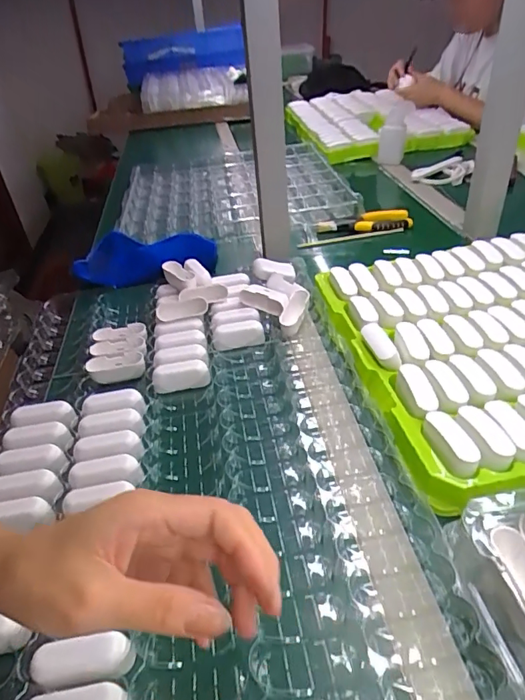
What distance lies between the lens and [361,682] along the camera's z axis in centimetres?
30.3

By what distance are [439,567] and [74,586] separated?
26.8 cm

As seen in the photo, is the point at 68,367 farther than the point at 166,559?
Yes

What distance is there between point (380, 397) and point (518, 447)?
0.448 feet

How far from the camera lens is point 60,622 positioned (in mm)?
205

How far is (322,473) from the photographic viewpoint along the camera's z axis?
17.16 inches

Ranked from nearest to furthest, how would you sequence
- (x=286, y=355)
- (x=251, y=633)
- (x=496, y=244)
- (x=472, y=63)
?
(x=251, y=633), (x=286, y=355), (x=496, y=244), (x=472, y=63)

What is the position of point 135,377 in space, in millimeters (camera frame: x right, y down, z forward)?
(-147, 31, 547)

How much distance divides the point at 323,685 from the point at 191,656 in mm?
90

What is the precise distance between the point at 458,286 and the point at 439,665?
0.452m

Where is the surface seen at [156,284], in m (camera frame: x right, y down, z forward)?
(-0.154, -0.096, 0.690)

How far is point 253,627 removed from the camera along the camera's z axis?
9.23 inches

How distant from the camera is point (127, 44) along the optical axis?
1.840m

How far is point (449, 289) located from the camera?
2.026 feet

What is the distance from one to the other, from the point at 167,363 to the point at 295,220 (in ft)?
1.520

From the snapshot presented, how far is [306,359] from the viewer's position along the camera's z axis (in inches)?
22.20

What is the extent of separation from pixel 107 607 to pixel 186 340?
39.0 cm

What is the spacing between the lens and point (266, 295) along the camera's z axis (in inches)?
24.06

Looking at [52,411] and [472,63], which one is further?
[472,63]

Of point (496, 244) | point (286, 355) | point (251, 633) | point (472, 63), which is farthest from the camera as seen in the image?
point (472, 63)

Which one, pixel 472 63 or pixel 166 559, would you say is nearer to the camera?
pixel 166 559

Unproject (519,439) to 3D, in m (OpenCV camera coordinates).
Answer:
(0.223, 0.077, 0.409)

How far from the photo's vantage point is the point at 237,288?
657mm
